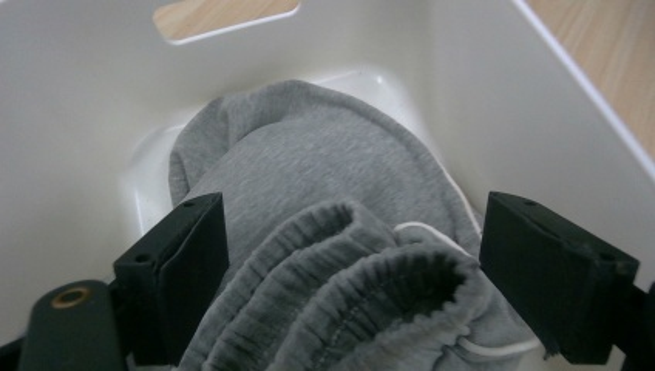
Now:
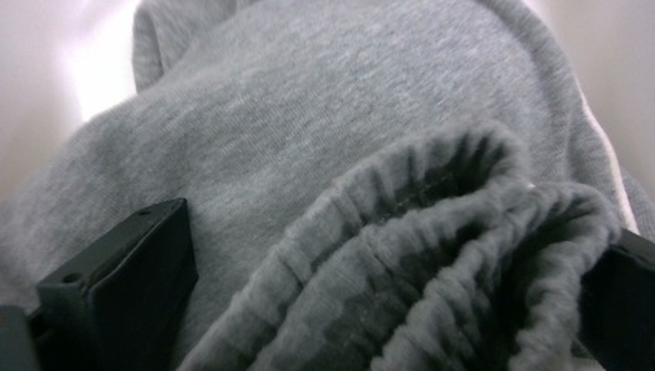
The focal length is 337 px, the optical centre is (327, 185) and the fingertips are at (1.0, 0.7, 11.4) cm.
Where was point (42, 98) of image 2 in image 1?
[113, 212]
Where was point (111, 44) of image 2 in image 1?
[152, 169]
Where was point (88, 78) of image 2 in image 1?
[139, 194]
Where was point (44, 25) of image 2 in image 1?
[109, 164]
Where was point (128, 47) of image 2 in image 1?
[166, 172]
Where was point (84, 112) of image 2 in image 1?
[139, 218]
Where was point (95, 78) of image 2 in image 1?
[143, 193]
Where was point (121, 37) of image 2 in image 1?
[157, 164]
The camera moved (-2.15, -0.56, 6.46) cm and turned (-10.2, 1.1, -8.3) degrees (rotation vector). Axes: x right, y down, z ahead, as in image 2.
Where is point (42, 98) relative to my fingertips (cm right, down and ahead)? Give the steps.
In image 1: (113, 212)
Lens distortion: small
Without the rotation = (113, 212) rotated by (10.2, -1.1, 8.3) degrees = (104, 120)
Shift in x = 104 - 42 = 62 px
Pixels from centre = 104 - 327 = -223 px
Depth = (focal length × move right - pixels from centre × move ahead) / shift = (337 × (-2.15) - (-223) × 6.46) / 62 = (-724.55 - (-1440.58)) / 62 = 716.03 / 62 = 11.5 cm
Right of the camera ≈ -9.9 cm
Down from the camera ≈ -3.0 cm
Offset = (right, down, depth) - fingertips = (-9.9, -3.0, 11.5) - (1.0, 0.7, 11.4) = (-10.9, -3.7, 0.1) cm
Between the fingers? no
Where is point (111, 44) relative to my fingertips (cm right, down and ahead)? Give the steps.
In image 1: (152, 169)
Lens distortion: small
Without the rotation = (152, 169) rotated by (10.2, -1.1, 8.3) degrees = (147, 80)
Shift in x = 147 - 111 = 36 px
Pixels from centre = 147 - 327 = -180 px
Depth = (focal length × move right - pixels from centre × move ahead) / shift = (337 × (-2.15) - (-180) × 6.46) / 36 = (-724.55 - (-1162.8)) / 36 = 438.25 / 36 = 12.2 cm
Right of the camera = (x - centre x) × depth / focal length = (111 - 327) × 12.2 / 337 = -7.8 cm
Down from the camera = (y - centre y) × depth / focal length = (44 - 185) × 12.2 / 337 = -5.1 cm
Offset = (right, down, depth) - fingertips = (-7.8, -5.1, 12.2) - (1.0, 0.7, 11.4) = (-8.8, -5.8, 0.8) cm
Between the fingers? no
